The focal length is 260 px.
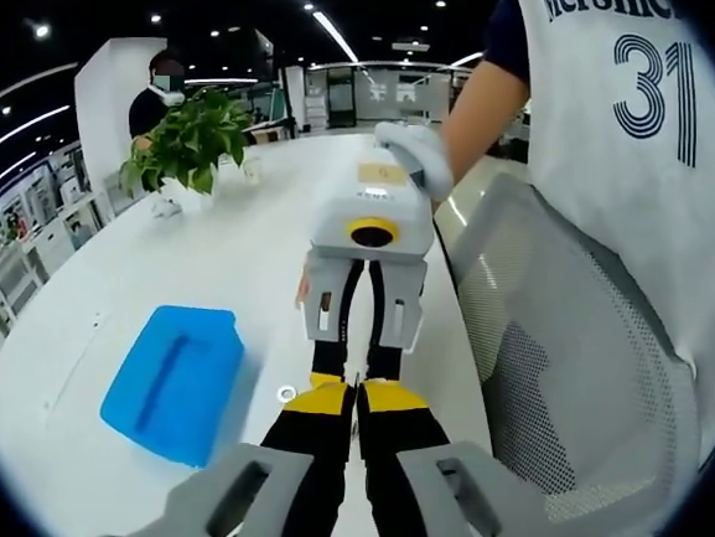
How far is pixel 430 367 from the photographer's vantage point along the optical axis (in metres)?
0.250

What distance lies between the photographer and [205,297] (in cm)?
35.2

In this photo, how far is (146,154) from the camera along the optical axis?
0.459m

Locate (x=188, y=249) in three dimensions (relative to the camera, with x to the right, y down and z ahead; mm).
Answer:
(-356, -39, 472)

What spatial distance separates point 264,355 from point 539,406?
0.972 feet

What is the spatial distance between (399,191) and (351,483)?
0.216m

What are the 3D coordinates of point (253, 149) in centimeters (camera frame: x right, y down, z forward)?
(-67.1, -77.1, 147.8)

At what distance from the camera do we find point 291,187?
0.735m

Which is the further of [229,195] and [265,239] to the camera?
[229,195]

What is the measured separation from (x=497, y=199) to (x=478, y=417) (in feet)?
0.918

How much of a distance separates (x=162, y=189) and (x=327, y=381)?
0.752 m

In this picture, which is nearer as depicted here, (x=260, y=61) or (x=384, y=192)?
(x=384, y=192)

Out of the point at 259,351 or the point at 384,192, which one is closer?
the point at 384,192

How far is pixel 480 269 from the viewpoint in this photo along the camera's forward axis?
1.150 ft

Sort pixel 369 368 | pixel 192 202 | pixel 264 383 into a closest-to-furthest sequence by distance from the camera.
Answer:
1. pixel 369 368
2. pixel 264 383
3. pixel 192 202

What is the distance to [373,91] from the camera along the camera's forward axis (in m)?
5.258

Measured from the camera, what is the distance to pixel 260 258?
0.430 meters

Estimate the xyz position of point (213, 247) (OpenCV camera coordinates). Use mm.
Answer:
(-291, -42, 473)

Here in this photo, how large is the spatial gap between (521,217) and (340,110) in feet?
21.683

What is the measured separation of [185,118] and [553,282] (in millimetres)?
832

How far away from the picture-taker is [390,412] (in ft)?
0.269

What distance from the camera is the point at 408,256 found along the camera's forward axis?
16.8cm

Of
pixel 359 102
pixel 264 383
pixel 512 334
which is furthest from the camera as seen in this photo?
pixel 359 102
